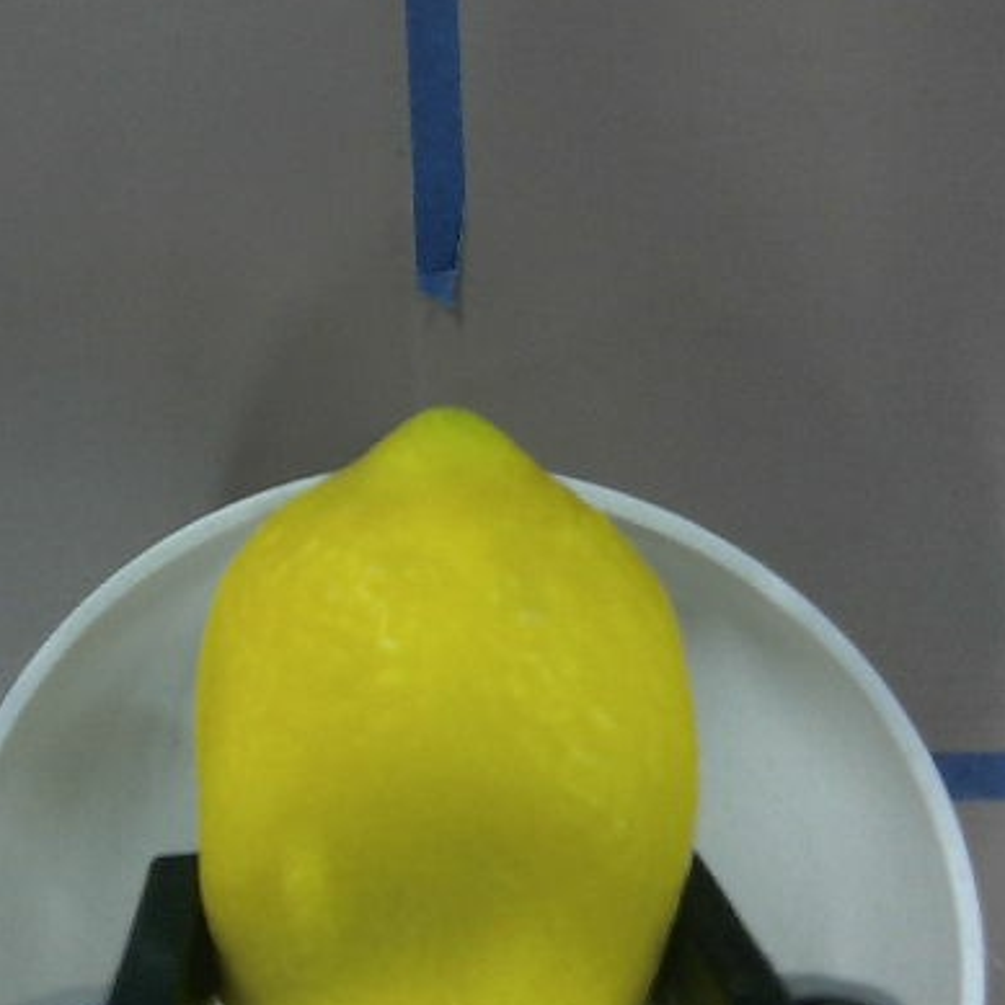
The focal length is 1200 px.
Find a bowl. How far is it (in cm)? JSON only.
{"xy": [830, 838], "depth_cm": 19.4}
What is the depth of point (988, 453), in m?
0.223
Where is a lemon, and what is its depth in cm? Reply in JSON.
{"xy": [445, 716], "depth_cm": 13.1}
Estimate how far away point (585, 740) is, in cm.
13.1
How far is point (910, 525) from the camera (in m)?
0.226
